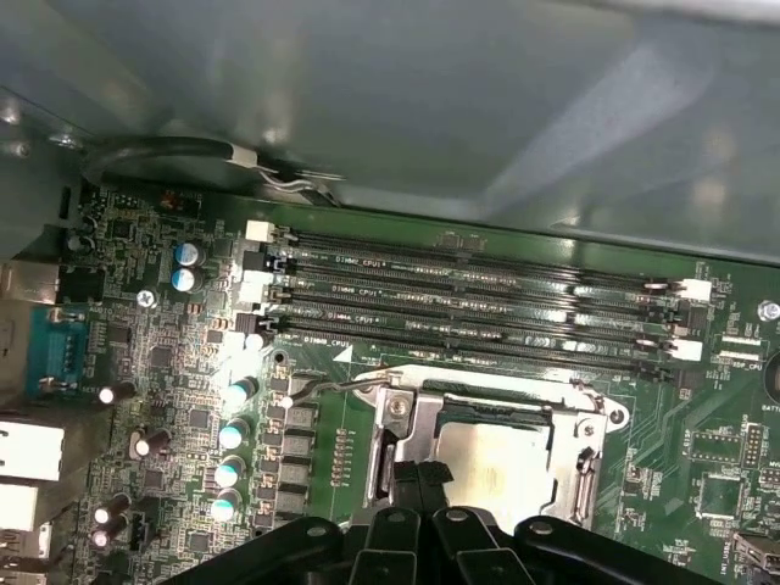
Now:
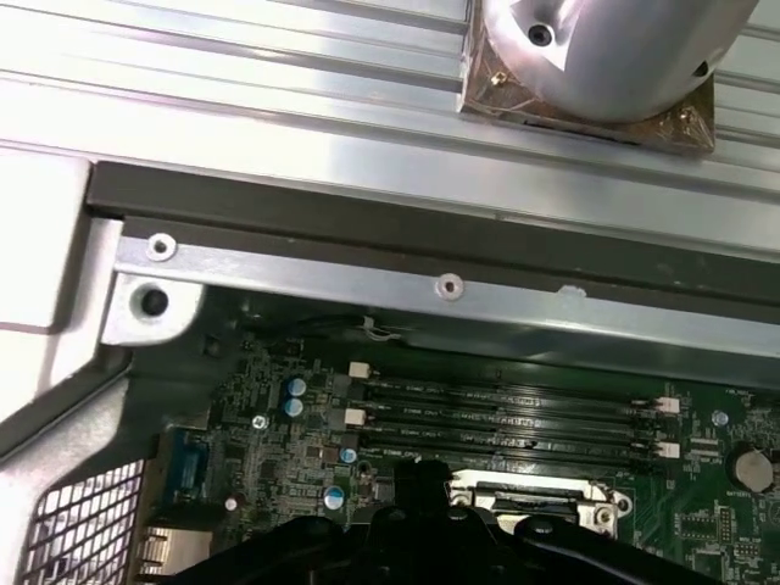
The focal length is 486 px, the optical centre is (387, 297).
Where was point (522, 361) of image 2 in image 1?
[495, 227]
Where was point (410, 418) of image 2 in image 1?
[339, 298]
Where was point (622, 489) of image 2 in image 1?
[617, 397]
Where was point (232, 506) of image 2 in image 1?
[107, 396]
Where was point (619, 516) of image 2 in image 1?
[609, 429]
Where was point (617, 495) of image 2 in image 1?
[609, 404]
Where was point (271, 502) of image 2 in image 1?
[165, 394]
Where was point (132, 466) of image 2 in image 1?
out of view
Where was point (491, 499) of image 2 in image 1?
[439, 401]
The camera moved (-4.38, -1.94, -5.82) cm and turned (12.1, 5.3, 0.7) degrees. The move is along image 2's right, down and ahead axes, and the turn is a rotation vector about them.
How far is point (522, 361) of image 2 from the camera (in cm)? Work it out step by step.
Match in image 1: (495, 227)
Lens distortion: small
Corrected for the turn = (495, 227) rotated by (-12.1, -5.3, -0.7) degrees = (448, 330)
Parallax in x = 448 - 522 = -74 px
Pixels from centre = 448 - 387 = 61 px
Depth = (focal length × move right - pixels from centre × move ahead) / parallax = (486 × (-4.38) - 61 × (-5.82)) / (-74) = (-2128.68 - (-355.02)) / (-74) = -1773.66 / (-74) = 24.0 cm
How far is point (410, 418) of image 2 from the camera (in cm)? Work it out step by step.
Match in image 1: (339, 298)
Lens distortion: small
Corrected for the turn = (339, 298) rotated by (-12.1, -5.3, -0.7) degrees = (292, 404)
Parallax in x = 292 - 410 = -118 px
Pixels from centre = 292 - 387 = -95 px
Depth = (focal length × move right - pixels from centre × move ahead) / parallax = (486 × (-4.38) - (-95) × (-5.82)) / (-118) = (-2128.68 - 552.9) / (-118) = -2681.58 / (-118) = 22.7 cm
